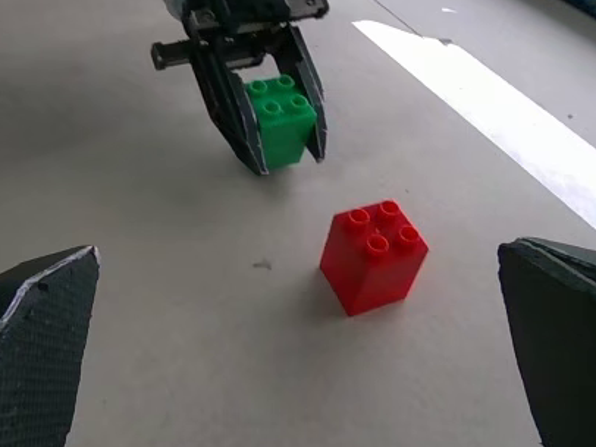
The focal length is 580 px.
I want to know how far point column 410, row 60 is from the camera. No need to be exact. Don't use digits.
Answer:
three hundred eighty-seven millimetres
Estimate how far from the lens the green cube near column 284, row 122 is. No need to be exact. Don't use digits.
Answer:
two hundred sixty-seven millimetres
From where the camera sits, does point column 539, row 115 lie nearer than the red cube near column 375, row 255?
Answer:
no
Taking 300 millimetres as the threshold, is point column 445, row 63 beyond it from the camera?
Answer:
yes
